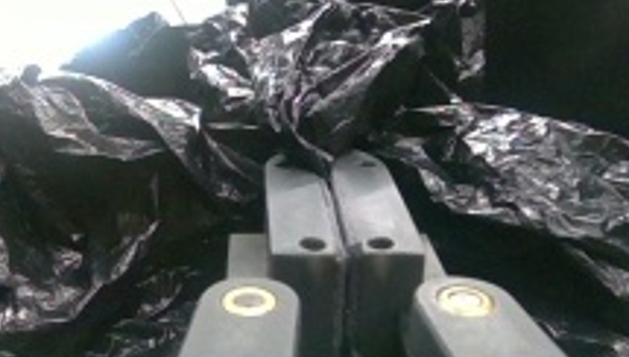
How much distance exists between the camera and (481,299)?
0.077m

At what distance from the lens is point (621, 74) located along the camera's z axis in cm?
112.0

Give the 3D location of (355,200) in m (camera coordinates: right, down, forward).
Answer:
(0.006, 0.003, 0.093)

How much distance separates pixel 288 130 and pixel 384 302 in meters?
0.039

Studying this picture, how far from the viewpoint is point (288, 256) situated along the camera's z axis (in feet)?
0.265

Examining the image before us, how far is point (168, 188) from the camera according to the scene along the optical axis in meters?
0.113

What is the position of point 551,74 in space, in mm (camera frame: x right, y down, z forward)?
(432, -192, 1208)

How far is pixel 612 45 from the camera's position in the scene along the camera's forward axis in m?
1.123

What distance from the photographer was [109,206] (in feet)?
0.368

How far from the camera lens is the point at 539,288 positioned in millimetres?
108

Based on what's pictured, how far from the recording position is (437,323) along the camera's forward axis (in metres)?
0.072

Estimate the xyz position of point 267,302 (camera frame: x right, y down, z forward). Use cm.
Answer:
(-0.6, 1.4, 7.3)

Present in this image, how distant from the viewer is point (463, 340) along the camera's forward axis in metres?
0.069
